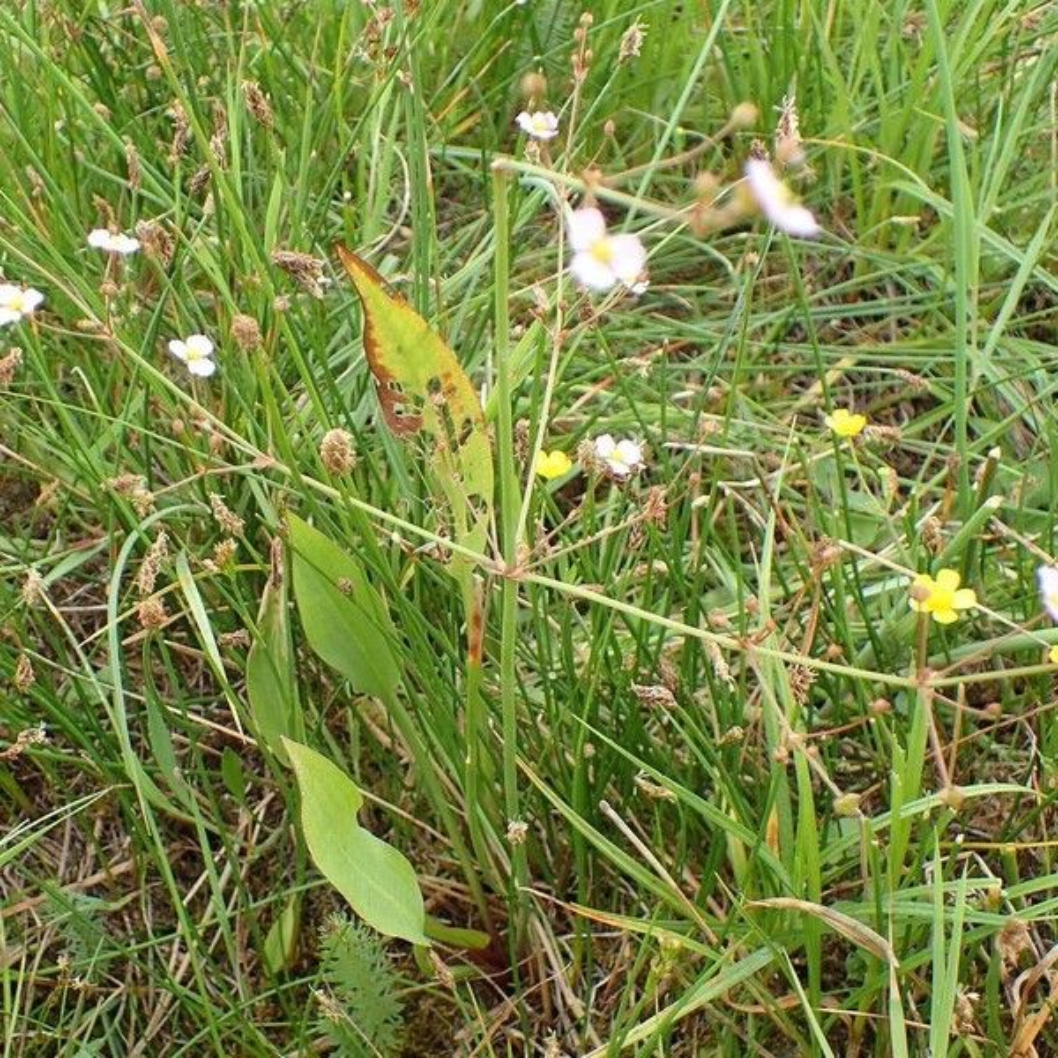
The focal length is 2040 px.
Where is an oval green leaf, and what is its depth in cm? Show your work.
Pixel: (355, 850)
Edges: (284, 739), (413, 942)
Span in the image = √((413 - 284)² + (942 - 739)²) = 241 px
Real span ≈ 7.7 cm
Distance = focal length · real span / span in the image = 2040 · 7.7 / 241 = 65.2 cm
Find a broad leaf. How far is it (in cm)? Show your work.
Pixel: (429, 402)
Edges: (344, 247), (468, 593)
Span in the image = √((468 - 344)² + (593 - 247)²) = 368 px
Real span ≈ 11.5 cm
Distance = focal length · real span / span in the image = 2040 · 11.5 / 368 = 63.8 cm
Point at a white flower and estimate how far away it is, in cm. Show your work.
Pixel: (603, 253)
Edges: (570, 219), (635, 284)
Span in the image = √((635 - 570)² + (284 - 219)²) = 92 px
Real span ≈ 2.3 cm
Distance = focal length · real span / span in the image = 2040 · 2.3 / 92 = 51.0 cm
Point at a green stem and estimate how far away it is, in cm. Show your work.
Pixel: (508, 547)
Edges: (498, 171), (514, 938)
Span in the image = √((514 - 498)² + (938 - 171)²) = 767 px
Real span ≈ 24.2 cm
Distance = focal length · real span / span in the image = 2040 · 24.2 / 767 = 64.4 cm
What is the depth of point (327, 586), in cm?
70.7
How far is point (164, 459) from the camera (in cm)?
87.7
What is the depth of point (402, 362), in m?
0.635
